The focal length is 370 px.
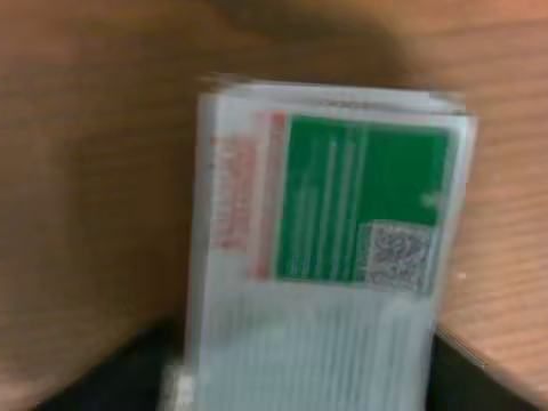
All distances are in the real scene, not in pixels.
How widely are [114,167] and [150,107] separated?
0.017 metres

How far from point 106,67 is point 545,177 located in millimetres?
123

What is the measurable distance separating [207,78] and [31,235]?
0.057m

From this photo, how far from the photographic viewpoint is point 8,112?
0.087 meters

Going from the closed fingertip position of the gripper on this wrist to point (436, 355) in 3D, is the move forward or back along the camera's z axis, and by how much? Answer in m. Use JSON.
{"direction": "back", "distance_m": 0.020}

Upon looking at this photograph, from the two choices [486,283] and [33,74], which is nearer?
[33,74]

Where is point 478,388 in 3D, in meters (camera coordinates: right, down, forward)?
(0.033, 0.030, 0.059)

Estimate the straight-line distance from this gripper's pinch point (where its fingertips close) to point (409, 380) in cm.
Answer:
3.4

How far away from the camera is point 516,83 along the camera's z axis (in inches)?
3.97

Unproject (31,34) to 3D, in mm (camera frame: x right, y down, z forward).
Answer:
(-55, -39, 85)

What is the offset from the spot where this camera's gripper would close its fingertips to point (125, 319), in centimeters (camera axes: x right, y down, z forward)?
(-4.0, -0.5, 0.1)

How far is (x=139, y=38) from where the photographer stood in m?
0.088

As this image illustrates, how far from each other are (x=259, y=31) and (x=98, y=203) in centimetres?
5.8

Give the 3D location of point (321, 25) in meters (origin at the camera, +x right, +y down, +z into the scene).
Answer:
(0.012, -0.045, 0.092)

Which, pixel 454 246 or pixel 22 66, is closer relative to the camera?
pixel 22 66

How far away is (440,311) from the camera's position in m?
0.108

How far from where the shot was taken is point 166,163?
92mm

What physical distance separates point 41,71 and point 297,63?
60 millimetres

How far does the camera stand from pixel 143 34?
3.45 inches

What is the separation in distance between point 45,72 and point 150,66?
0.077ft

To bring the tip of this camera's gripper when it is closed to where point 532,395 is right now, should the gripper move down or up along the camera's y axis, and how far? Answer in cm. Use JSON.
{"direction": "down", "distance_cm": 2.8}

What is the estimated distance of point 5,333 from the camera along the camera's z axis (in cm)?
9.3

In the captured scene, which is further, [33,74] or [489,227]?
[489,227]

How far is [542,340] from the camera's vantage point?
0.114m

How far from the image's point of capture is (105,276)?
0.309 ft
